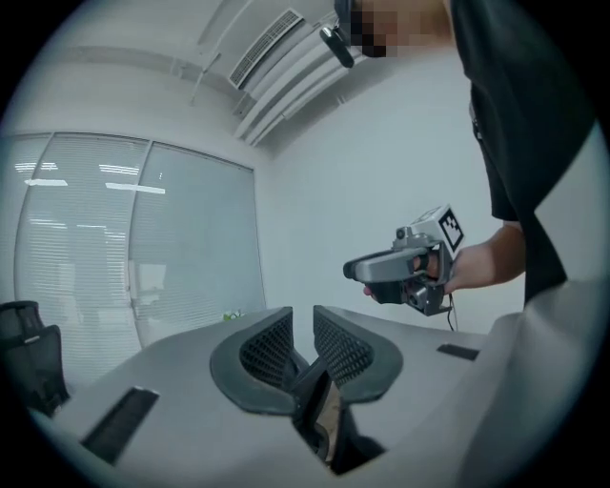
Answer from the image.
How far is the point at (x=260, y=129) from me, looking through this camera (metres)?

Around 1.345 m.

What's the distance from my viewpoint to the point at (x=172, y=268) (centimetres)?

Around 82.9 cm.

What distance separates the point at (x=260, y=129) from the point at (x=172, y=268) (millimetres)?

Around 1638 mm.

